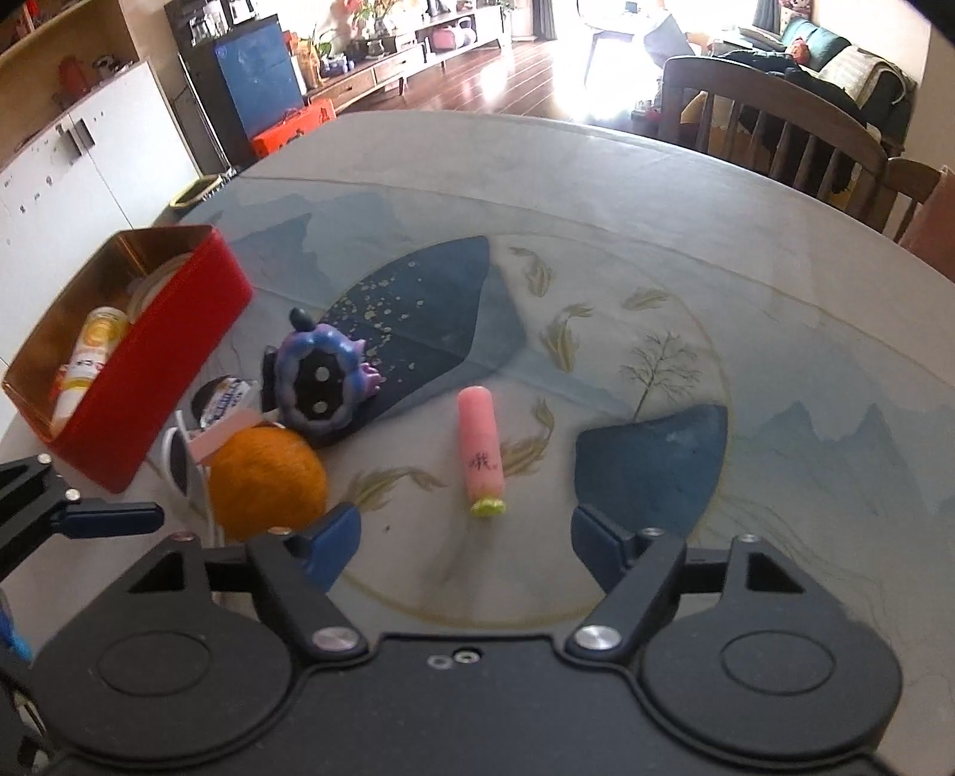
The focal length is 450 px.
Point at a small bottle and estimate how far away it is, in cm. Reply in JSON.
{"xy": [482, 464], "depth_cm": 18.7}
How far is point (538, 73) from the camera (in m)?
2.671
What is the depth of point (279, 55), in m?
1.547
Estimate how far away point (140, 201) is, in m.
1.365
